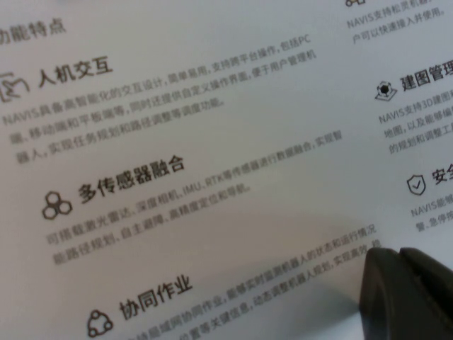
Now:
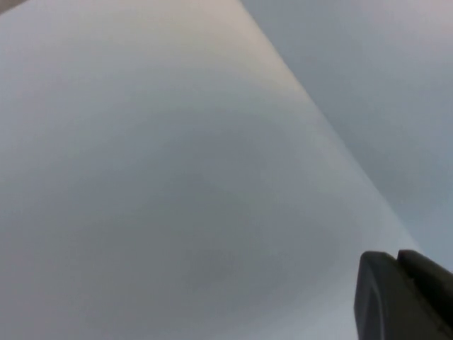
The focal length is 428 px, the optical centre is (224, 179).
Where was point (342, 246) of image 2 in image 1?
out of view
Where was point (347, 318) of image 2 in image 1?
out of view
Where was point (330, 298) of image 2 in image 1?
out of view
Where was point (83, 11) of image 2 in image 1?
out of view
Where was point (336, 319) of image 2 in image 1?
out of view
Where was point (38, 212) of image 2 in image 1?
out of view
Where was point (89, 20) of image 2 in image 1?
out of view
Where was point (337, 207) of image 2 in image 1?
out of view
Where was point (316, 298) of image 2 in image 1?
out of view
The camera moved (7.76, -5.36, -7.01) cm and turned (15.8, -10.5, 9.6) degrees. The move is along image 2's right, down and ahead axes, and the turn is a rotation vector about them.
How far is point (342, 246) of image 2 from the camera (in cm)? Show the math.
Match in image 1: out of view, so can't triangulate
Depth by eye ≈ 21.4 cm
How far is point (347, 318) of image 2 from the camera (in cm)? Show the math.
Match in image 1: out of view, so can't triangulate
Depth by eye ≈ 19.9 cm
